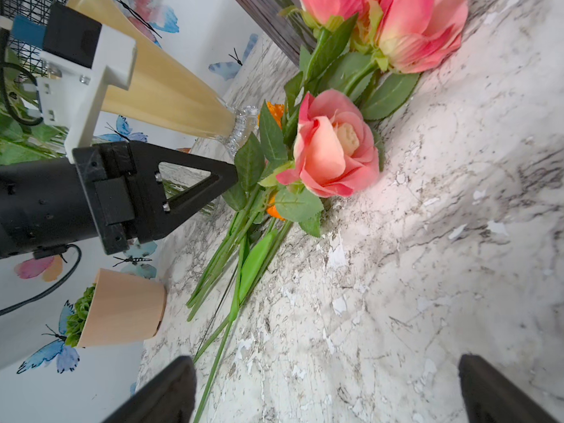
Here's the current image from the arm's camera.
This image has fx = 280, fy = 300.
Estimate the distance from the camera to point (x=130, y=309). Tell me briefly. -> The camera is 56.0 centimetres from point (x=130, y=309).
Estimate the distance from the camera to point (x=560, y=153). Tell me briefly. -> The camera is 11.6 centimetres from point (x=560, y=153).
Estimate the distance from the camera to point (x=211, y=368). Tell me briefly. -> The camera is 35.8 centimetres from point (x=211, y=368).
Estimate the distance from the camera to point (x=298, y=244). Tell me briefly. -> The camera is 27.5 centimetres from point (x=298, y=244).
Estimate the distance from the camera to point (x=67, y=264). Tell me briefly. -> The camera is 73.3 centimetres from point (x=67, y=264).
